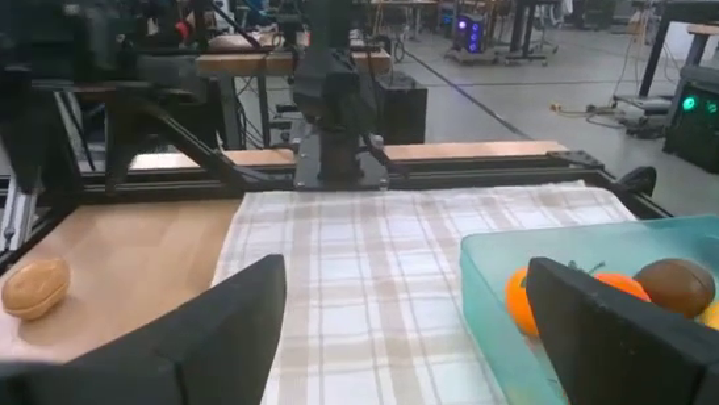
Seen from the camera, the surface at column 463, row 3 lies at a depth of 199.9 inches.
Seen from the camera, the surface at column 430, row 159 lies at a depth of 26.1 inches.
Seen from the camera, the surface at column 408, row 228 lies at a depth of 19.5 inches.
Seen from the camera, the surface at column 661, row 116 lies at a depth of 138.9 inches.
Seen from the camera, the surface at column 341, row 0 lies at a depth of 19.5 inches.
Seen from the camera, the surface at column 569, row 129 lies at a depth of 141.4 inches.
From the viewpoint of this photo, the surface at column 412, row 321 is 14.1 inches away.
